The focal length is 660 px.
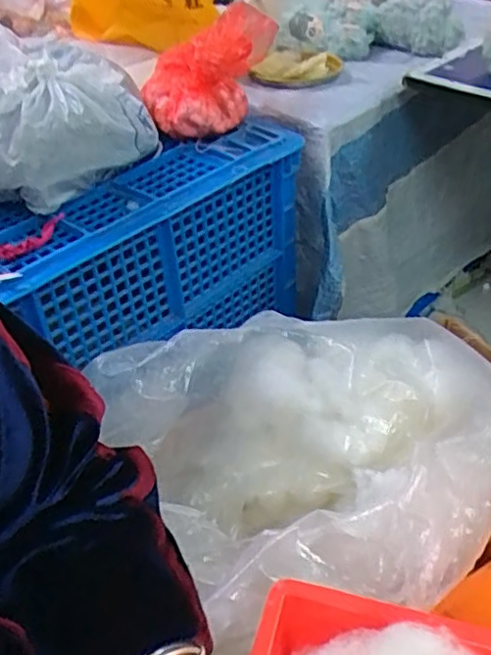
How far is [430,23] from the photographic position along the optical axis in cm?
94.4

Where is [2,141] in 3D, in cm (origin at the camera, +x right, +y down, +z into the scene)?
(-23.9, -18.3, 64.3)

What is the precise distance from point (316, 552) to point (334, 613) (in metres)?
0.13

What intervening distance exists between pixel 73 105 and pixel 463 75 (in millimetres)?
501

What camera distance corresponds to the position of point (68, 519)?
0.37m

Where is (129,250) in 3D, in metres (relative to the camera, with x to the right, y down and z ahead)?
(-0.120, -0.080, 0.683)

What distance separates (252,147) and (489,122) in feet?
1.86

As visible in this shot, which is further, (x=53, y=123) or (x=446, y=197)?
(x=446, y=197)

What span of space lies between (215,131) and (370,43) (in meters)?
0.38

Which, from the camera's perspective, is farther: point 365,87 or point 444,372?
point 365,87

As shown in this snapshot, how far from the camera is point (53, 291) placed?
0.64 meters

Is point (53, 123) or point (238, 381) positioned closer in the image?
point (53, 123)

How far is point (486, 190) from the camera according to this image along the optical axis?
4.190 feet

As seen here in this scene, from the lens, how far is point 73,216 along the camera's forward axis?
702mm

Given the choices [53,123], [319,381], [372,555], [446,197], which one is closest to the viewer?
[372,555]

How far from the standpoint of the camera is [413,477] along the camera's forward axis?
601mm

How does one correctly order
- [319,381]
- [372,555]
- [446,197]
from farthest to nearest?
[446,197] > [319,381] > [372,555]

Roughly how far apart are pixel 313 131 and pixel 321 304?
0.23 metres

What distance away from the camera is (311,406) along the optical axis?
70.6 centimetres

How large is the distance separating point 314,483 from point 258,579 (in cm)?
16.3

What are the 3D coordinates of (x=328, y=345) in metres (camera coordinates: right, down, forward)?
(0.086, 0.018, 0.685)

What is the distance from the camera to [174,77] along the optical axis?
30.69 inches

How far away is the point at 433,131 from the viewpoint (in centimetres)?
99.4
